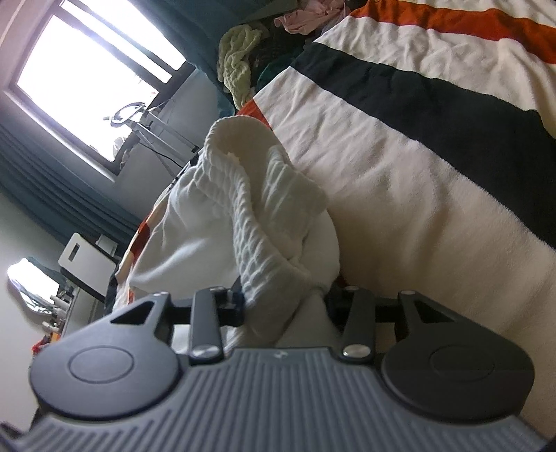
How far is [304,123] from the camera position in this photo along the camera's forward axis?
14.65 inches

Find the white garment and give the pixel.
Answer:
(250,209)

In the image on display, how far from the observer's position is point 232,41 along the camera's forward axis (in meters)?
1.185

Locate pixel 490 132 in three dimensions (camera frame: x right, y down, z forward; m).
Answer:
(0.157, -0.065, 0.143)

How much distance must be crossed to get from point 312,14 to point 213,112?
0.924 meters

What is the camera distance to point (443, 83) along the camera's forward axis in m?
0.206

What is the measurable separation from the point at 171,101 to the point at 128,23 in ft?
2.521

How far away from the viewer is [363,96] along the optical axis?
30.3 centimetres

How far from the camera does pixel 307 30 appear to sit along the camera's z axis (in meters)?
0.982

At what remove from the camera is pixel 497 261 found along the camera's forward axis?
106 mm

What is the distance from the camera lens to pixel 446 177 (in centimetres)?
16.0

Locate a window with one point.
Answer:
(87, 80)

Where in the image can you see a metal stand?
(146, 125)

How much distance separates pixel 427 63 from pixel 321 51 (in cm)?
29.3

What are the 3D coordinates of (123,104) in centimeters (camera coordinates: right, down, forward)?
(-123.7, -86.6, 156.0)

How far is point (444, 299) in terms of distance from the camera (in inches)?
4.76

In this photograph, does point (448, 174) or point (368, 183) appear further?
point (368, 183)

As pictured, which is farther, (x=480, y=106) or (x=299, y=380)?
(x=480, y=106)

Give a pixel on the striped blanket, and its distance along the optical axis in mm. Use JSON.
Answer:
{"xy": [434, 174], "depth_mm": 168}

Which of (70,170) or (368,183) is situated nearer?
(368,183)

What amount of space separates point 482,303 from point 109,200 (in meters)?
2.238
